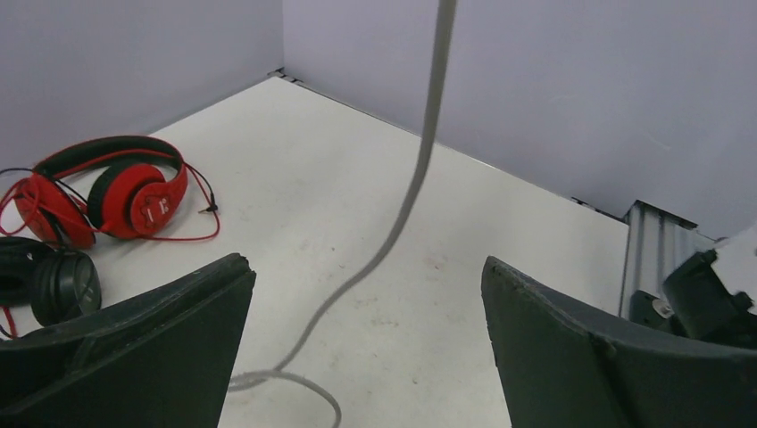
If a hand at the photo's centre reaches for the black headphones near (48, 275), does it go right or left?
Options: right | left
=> left
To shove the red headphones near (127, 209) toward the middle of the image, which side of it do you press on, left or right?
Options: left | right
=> left
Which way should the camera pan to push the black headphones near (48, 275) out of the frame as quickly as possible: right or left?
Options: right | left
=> right
